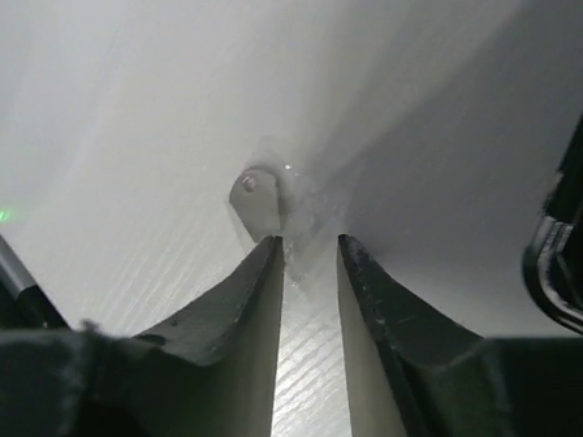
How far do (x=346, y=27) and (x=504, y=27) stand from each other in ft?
0.14

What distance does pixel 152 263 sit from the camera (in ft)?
0.65

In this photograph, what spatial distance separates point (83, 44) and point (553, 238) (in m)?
0.17

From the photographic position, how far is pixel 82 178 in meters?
0.21

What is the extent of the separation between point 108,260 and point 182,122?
0.07m

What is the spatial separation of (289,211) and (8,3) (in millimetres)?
153

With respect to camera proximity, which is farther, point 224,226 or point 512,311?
point 224,226

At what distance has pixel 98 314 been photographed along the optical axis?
0.22 m

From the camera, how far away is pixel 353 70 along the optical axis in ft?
0.45

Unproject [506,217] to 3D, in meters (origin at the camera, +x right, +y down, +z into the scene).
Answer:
(0.054, 0.000, 0.125)

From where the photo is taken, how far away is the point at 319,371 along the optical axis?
6.55 inches

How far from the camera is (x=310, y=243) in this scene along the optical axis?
157 mm

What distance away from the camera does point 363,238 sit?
0.15 meters

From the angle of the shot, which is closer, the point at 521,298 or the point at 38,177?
the point at 521,298

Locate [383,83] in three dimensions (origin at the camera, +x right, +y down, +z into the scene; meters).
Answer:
(0.025, -0.036, 0.134)

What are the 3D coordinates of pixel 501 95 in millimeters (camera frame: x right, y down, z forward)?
(51, -30, 119)

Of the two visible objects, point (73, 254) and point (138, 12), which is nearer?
point (138, 12)

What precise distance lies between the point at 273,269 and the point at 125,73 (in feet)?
0.36

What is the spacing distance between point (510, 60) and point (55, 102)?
173 mm

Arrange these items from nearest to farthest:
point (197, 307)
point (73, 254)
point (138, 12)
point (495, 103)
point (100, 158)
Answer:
point (197, 307) → point (495, 103) → point (138, 12) → point (100, 158) → point (73, 254)

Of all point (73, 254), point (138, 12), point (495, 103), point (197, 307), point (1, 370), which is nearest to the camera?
point (1, 370)

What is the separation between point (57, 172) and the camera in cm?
21.5

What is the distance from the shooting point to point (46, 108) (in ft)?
0.69
